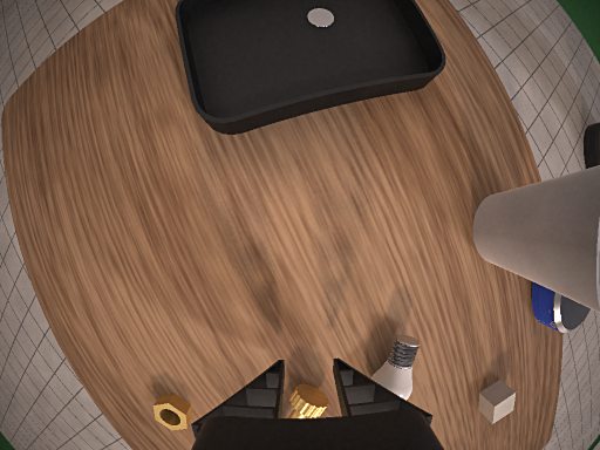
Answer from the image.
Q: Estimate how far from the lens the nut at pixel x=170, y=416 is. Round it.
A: Approx. 0.16m.
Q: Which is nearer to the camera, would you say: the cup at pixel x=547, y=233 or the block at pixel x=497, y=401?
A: The cup.
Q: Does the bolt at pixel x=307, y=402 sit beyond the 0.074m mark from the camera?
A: Yes.
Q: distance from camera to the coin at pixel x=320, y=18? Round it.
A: Approx. 0.15m.
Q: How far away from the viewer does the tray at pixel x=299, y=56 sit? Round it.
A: Approx. 0.15m.
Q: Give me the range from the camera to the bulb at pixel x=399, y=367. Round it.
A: Approx. 0.14m.
